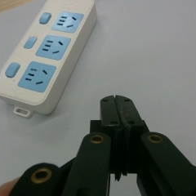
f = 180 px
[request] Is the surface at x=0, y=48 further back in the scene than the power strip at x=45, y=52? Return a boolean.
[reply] true
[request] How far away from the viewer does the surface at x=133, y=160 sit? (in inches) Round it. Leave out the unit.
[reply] 3
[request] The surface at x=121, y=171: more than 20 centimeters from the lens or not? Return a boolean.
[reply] false
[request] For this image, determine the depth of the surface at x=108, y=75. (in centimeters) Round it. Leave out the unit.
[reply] 22
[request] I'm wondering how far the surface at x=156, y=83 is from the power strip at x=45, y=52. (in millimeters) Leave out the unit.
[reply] 133
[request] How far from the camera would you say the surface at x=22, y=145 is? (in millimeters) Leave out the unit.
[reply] 191
